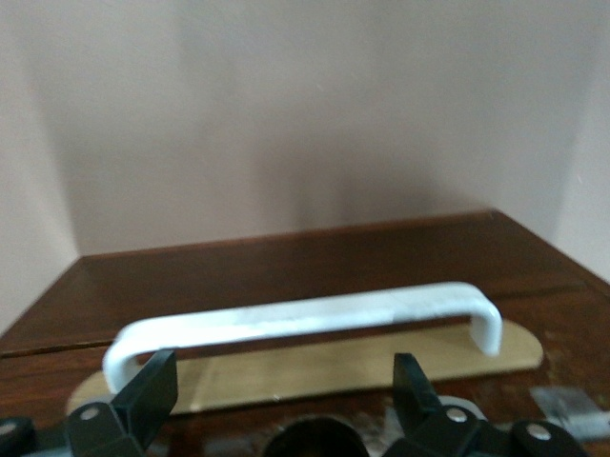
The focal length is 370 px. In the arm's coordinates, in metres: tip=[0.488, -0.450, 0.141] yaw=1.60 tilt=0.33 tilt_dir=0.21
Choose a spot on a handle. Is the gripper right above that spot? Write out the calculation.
Handle: pixel (386, 307)
Spot straight below the gripper: (284, 372)
Offset right in the image ~ 0.043 m
Offset up in the image ~ 0.035 m
Image right, in the arm's axes = (cos(yaw), sin(yaw)) = (cos(1.60), sin(1.60)) = (-0.029, 1.000)
Image up, in the arm's axes = (-sin(yaw), cos(yaw)) = (-1.000, -0.029)
Move = offset right * image right + offset up * image up = 0.043 * (-0.029, 1.000) + 0.035 * (-1.000, -0.029) = (-0.036, 0.042) m
New position = tip + move = (0.488, -0.450) + (-0.036, 0.042) = (0.452, -0.408) m
Length of the move = sqrt((-0.036)**2 + 0.042**2) = 0.055 m
Lined up (within 0.02 m)? 0.055 >= 0.02, so no
